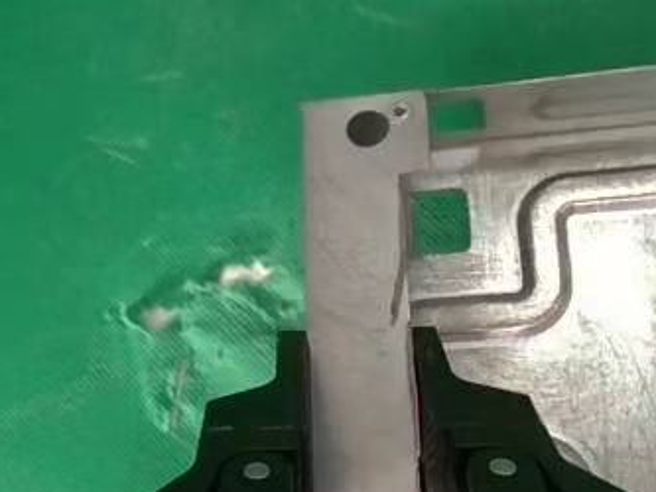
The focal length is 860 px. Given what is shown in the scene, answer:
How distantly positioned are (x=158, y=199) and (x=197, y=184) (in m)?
0.01

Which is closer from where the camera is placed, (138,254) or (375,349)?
(375,349)

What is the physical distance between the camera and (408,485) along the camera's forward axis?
0.472ft

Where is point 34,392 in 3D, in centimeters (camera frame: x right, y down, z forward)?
(-7.7, 3.9, 22.0)

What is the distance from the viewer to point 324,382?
15.5 centimetres

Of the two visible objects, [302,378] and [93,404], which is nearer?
[302,378]

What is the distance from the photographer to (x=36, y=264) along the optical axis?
23.1cm

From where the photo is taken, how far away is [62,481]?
21.0cm

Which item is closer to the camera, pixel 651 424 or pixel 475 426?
pixel 475 426

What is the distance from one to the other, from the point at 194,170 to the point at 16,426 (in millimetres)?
82

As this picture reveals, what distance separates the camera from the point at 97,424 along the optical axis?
0.695 feet

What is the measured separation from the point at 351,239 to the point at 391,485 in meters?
0.05

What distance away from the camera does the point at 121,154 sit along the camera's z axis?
0.767ft

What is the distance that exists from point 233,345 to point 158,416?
2.6 centimetres

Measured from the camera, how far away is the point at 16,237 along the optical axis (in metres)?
0.24

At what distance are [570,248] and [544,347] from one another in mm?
23

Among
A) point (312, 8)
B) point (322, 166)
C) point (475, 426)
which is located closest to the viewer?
point (475, 426)

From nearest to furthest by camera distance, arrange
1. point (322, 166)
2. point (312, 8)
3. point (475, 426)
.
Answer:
1. point (475, 426)
2. point (322, 166)
3. point (312, 8)

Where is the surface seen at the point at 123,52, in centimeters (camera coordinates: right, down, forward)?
(-5.7, -5.3, 24.3)

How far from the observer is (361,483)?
0.477 feet

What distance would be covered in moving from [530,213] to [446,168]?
2.2 cm

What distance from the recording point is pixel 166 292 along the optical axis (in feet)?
0.71

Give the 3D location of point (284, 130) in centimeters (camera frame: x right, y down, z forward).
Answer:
(-1.1, -2.9, 22.1)
